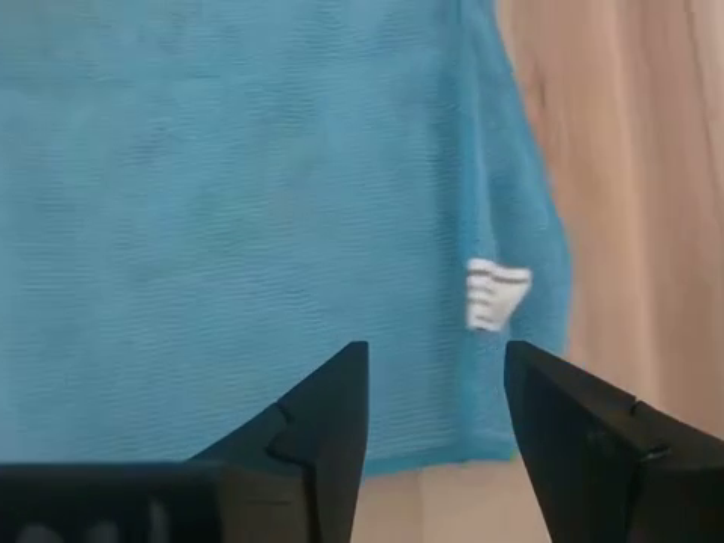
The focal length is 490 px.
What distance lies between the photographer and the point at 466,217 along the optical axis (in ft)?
0.576

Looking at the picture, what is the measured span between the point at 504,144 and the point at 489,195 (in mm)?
21

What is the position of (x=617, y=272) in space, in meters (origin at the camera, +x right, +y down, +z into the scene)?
(0.094, 0.000, 0.174)

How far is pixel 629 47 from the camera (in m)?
0.189

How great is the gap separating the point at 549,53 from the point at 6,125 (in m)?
0.201

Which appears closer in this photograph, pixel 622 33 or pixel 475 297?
pixel 475 297

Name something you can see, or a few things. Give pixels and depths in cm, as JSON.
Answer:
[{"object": "small white label", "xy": [496, 294], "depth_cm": 16.9}]

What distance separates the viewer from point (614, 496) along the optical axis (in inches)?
2.46

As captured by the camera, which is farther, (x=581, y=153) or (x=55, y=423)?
(x=581, y=153)

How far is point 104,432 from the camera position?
0.161 m

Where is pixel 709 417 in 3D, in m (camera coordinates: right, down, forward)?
(0.124, 0.052, 0.167)

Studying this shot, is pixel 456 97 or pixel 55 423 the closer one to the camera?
pixel 55 423

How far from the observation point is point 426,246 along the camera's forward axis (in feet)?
0.570

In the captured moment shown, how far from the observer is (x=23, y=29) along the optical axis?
0.184 m

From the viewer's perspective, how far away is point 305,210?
0.573 feet

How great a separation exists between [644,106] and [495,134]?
0.063 meters

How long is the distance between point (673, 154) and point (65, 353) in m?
0.230

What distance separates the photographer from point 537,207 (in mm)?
177
